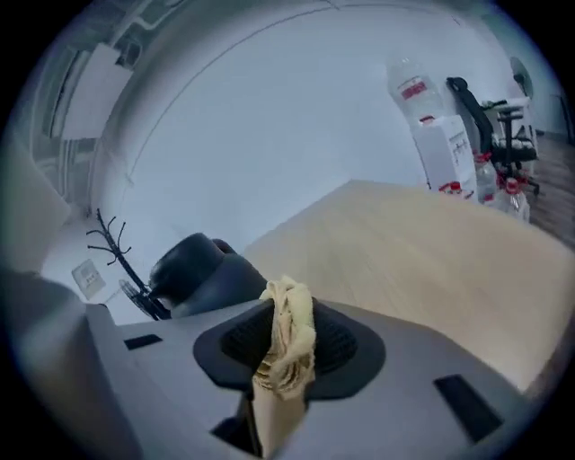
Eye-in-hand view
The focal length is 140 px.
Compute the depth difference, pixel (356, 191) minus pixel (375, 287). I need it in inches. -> 17.3 inches
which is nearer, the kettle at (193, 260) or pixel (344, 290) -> the kettle at (193, 260)
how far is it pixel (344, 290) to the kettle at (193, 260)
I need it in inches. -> 9.9 inches
